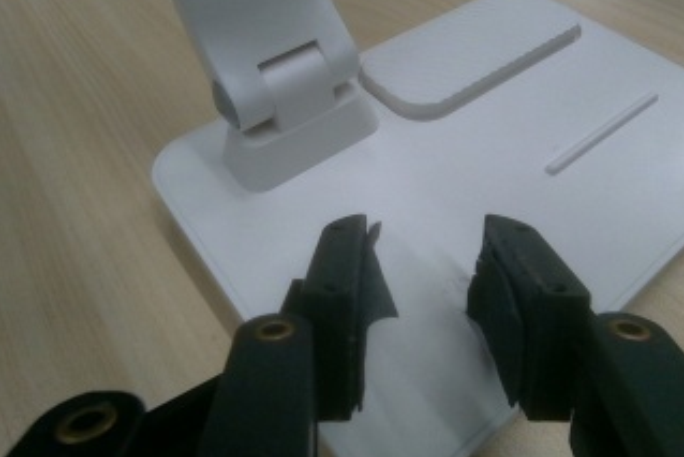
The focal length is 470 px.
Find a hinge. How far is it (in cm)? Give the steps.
Pixel: (288, 101)
Endpoints: (212, 80), (347, 32)
Span in pixels = sqrt((347 - 212)^2 + (80 - 32)^2) = 143 px
Actual span ≈ 3.8 cm
Depth = focal length * actual span / span in pixels = 470 * 3.8 / 143 = 12.5 cm
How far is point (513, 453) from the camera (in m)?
0.103
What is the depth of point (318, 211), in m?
0.128
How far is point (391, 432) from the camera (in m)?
0.094
